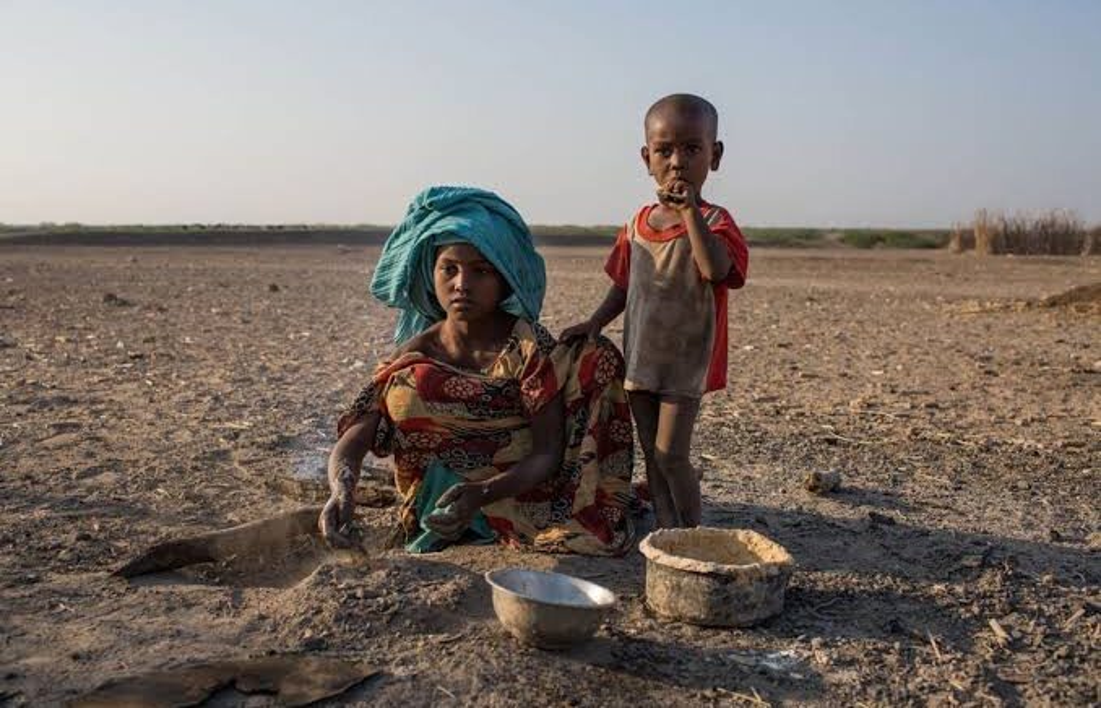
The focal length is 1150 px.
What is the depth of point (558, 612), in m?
2.943
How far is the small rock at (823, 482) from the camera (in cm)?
485.5
